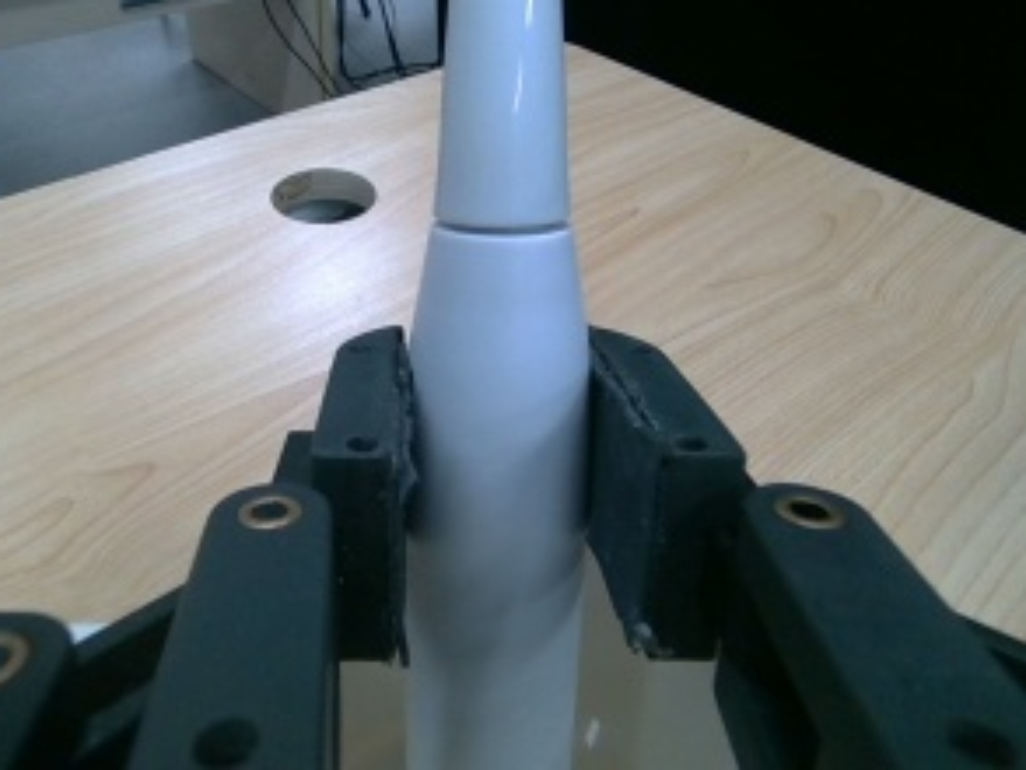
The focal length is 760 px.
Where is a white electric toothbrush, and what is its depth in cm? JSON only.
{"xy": [498, 344], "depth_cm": 8.9}
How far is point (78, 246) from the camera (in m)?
0.324
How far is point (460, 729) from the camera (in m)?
0.099
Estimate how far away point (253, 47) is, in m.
1.767
